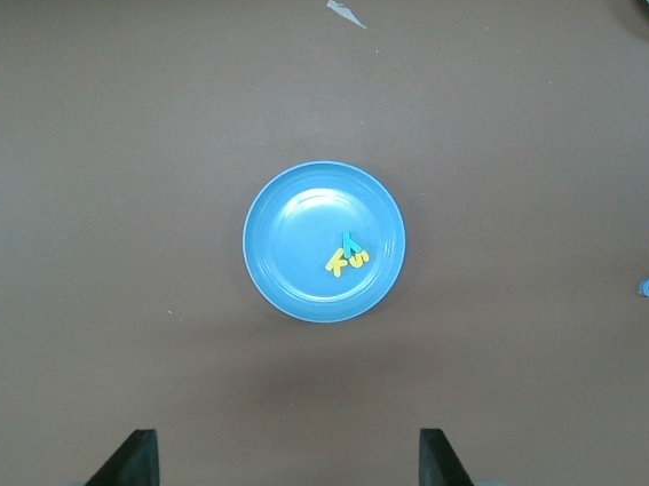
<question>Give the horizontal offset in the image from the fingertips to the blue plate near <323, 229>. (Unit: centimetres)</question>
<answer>1.6 cm to the right to line up with the blue plate near <323, 229>.</answer>
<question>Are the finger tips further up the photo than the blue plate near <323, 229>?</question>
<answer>No.</answer>
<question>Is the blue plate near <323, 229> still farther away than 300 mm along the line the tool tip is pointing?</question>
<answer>Yes.</answer>
